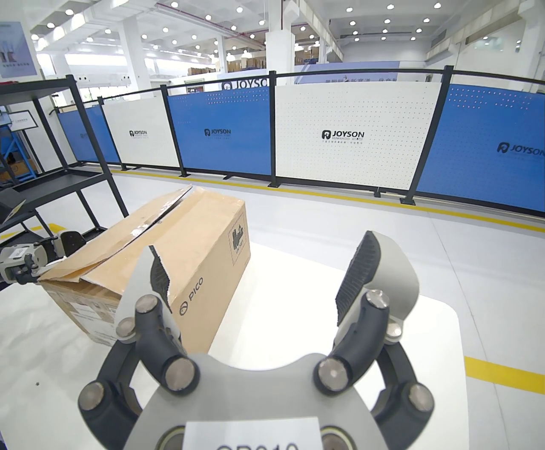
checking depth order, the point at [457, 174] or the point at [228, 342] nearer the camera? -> the point at [228, 342]
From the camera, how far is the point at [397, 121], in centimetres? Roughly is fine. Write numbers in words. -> one hundred eighty-two centimetres
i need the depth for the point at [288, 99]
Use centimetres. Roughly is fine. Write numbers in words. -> two hundred ten centimetres
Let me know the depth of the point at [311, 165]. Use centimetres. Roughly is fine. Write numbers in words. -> two hundred thirty-six centimetres
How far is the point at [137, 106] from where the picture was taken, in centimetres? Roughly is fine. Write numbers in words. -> two hundred sixty-four centimetres
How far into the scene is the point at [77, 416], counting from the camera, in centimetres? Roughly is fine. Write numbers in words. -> twenty-seven centimetres
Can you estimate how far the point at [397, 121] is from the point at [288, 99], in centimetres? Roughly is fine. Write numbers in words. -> one hundred seven centimetres
